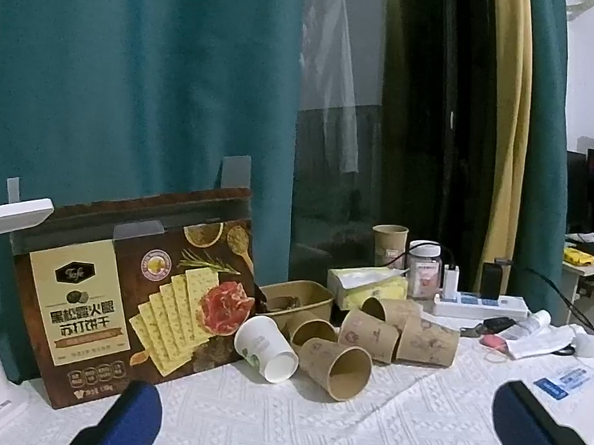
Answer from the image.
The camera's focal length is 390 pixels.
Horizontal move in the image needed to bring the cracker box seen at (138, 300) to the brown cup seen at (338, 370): right.
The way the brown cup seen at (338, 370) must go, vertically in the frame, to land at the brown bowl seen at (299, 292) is up.
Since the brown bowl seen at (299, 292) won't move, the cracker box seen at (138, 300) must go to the right in the image to meet it.
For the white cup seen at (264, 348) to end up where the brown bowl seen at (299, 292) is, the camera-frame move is 3.5 cm to the right, 6.5 cm up and 21.9 cm forward.
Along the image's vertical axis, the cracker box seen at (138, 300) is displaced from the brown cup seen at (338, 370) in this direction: up.
